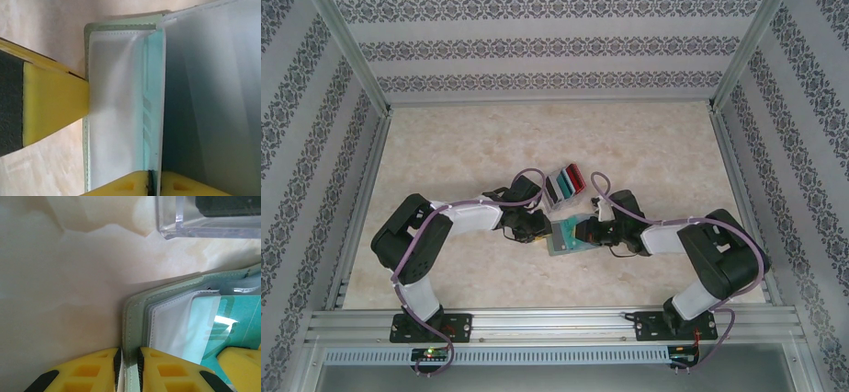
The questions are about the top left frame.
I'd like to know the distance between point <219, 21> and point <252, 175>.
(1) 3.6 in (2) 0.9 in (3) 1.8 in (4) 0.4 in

(3)

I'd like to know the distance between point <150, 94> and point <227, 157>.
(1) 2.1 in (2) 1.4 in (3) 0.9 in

(2)

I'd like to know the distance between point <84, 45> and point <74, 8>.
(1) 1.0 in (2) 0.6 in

(1)

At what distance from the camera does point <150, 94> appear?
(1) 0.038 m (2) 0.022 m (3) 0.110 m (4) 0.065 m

(3)

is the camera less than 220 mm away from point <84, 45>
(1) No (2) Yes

(2)

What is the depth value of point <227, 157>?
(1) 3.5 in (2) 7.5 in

(1)

